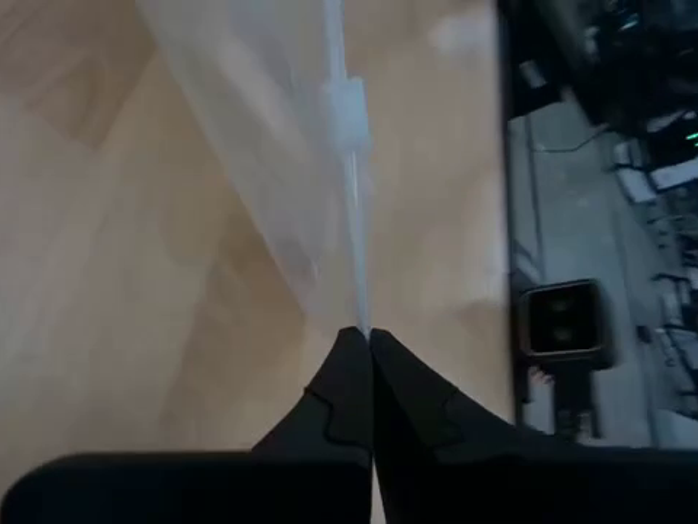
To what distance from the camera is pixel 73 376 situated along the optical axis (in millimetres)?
108

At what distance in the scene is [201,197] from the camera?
0.15 m

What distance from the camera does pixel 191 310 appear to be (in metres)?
0.14

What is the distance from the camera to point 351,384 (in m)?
0.07

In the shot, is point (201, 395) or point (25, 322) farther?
point (201, 395)

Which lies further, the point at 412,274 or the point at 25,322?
the point at 412,274

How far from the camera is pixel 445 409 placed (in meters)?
0.07

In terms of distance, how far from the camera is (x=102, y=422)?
0.11 metres

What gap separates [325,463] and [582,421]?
276mm

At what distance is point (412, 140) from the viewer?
0.27 metres

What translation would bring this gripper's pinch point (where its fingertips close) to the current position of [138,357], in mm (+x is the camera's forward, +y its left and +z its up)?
(11, 60, -5)

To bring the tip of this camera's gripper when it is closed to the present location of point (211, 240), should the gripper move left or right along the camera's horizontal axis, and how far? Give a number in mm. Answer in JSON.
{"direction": "left", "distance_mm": 48}

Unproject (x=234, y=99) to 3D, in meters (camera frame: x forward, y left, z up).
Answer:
(0.171, 0.042, 0.059)

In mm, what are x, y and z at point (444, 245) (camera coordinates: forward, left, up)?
(264, -52, 9)

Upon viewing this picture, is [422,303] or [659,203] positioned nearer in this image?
[422,303]

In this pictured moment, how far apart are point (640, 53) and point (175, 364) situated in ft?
2.26

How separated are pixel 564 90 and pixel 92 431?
2.210 feet

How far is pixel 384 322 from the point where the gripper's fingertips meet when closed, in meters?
0.10

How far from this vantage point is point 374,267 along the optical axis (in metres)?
0.21

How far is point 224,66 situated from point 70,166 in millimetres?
75

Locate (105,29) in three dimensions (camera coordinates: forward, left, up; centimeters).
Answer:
(13.8, 7.4, 7.0)

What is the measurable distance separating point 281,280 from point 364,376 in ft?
0.30

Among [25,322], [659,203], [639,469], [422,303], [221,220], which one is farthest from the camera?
[659,203]

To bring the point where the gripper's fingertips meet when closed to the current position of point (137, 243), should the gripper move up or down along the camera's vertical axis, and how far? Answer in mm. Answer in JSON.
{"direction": "up", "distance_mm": 25}

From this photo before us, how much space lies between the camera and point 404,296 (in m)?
0.22

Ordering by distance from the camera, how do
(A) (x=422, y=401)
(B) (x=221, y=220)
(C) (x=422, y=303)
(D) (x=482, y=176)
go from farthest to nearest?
(D) (x=482, y=176) → (C) (x=422, y=303) → (B) (x=221, y=220) → (A) (x=422, y=401)

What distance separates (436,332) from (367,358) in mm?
155
